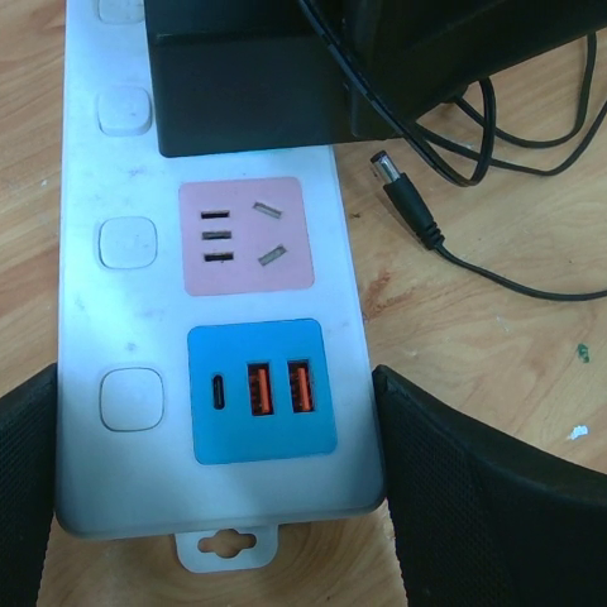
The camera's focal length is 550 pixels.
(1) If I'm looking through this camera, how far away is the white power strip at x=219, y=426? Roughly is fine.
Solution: around 13 centimetres
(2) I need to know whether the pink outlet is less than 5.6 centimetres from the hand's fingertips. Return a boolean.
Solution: true
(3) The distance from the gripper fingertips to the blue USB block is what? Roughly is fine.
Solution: around 2 centimetres
